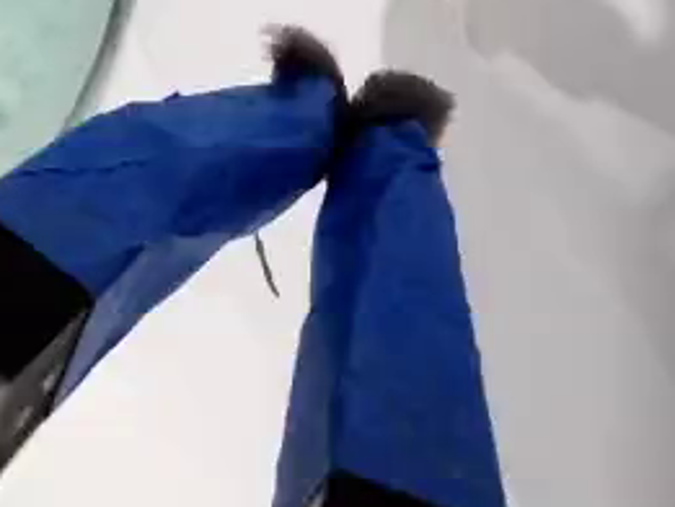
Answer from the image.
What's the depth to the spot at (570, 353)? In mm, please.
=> 172 millimeters
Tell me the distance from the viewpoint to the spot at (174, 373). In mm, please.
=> 246 millimeters
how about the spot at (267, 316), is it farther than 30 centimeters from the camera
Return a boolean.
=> False
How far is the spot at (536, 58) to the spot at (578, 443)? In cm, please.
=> 5.4 centimeters
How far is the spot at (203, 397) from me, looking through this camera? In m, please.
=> 0.241 meters
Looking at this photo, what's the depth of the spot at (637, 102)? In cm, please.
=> 15.3 centimeters
